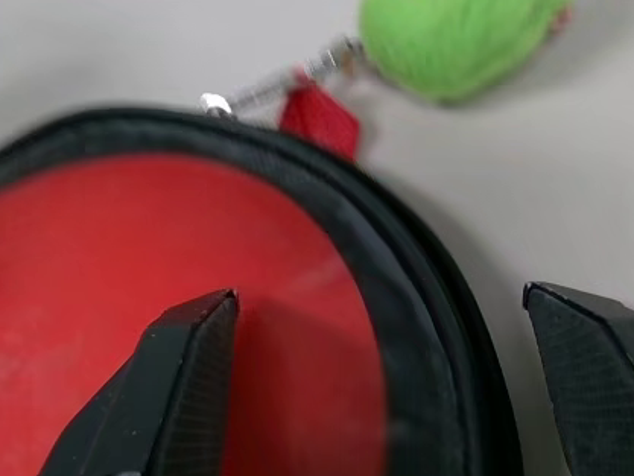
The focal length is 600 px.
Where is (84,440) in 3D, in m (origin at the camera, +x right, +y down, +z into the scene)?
(-0.024, 0.021, 0.061)

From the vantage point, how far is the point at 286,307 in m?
0.112

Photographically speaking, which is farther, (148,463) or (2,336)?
(2,336)

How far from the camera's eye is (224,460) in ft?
0.310

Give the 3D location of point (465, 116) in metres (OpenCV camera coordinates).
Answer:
(0.036, -0.029, 0.145)

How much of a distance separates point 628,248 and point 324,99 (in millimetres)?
78

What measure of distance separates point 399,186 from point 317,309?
43mm

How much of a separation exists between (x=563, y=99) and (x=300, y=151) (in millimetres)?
63

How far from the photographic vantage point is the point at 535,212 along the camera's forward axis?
0.412ft

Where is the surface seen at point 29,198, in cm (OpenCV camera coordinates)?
(-7.2, -1.0, 15.0)

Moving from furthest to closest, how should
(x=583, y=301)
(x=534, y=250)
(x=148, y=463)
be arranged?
(x=534, y=250), (x=583, y=301), (x=148, y=463)

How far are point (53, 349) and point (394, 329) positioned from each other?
69 mm

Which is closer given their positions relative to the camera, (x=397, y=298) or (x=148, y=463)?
(x=148, y=463)

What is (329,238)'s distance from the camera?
0.382 feet

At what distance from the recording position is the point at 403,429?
92 millimetres

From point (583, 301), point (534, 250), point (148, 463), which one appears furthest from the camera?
point (534, 250)

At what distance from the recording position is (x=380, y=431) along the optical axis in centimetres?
9.3

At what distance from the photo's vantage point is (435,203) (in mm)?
134

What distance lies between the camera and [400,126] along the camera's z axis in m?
0.149

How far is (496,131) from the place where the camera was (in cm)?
14.0

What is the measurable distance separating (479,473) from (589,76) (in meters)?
0.101

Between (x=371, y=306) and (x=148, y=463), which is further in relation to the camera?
(x=371, y=306)

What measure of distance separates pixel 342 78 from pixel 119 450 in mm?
125
